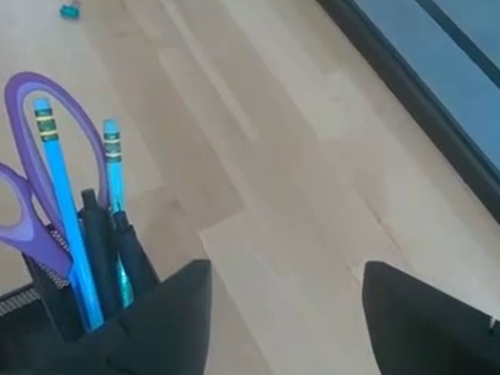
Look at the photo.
> How far to the left or right of where the gripper is pointing is the organizer @ (9, 318)?
left: 0.159 m
> Does the TCP fall short of the organizer @ (9, 318) after 0.25 m along its heading? (yes/no)
no
